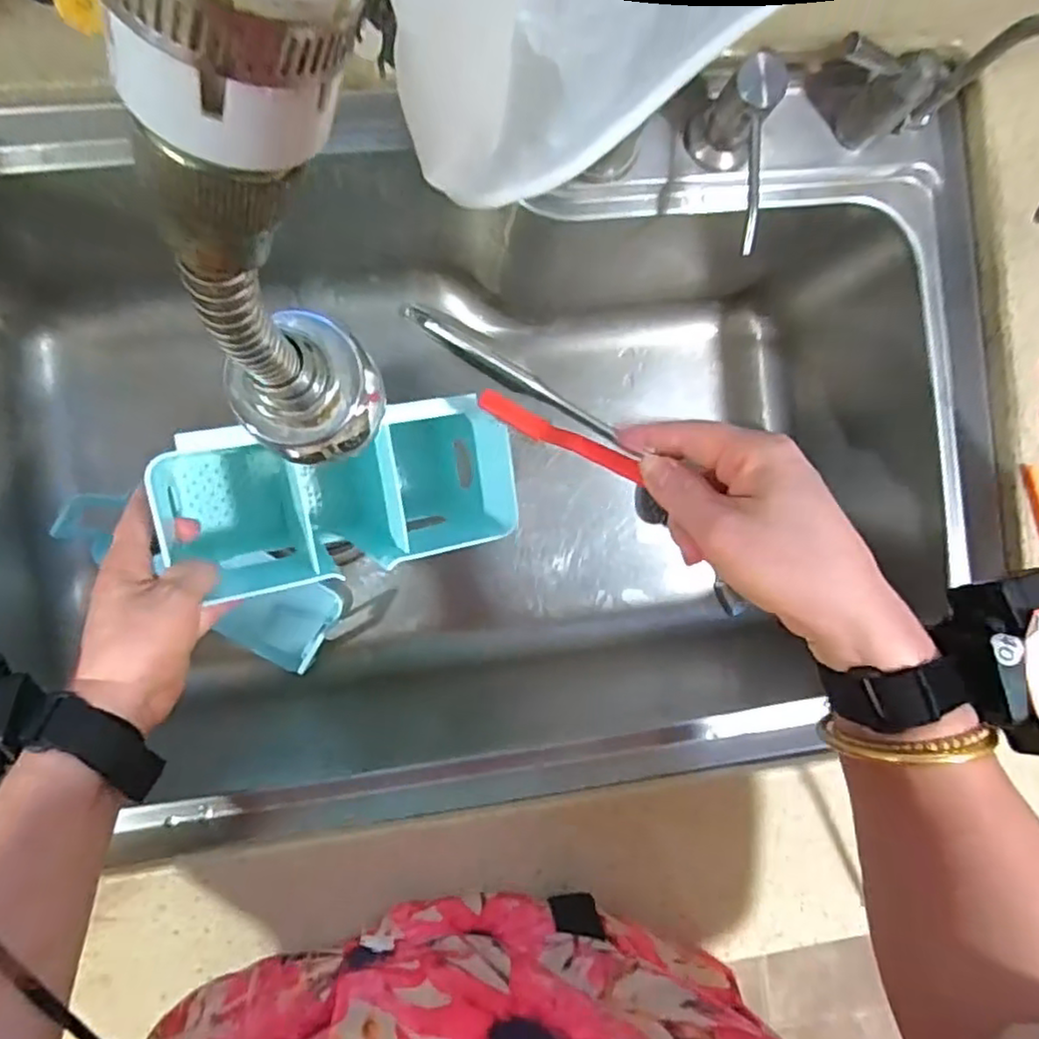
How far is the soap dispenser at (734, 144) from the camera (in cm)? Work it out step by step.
Edge pixels: (783, 59), (742, 255)
Real span ≈ 11.5 cm
Span in the image = sqrt((783 - 742)^2 + (255 - 59)^2) = 200 px
Focal length ≈ 680 px
Depth = focal length * real span / span in the image = 680 * 11.5 / 200 = 39.1 cm
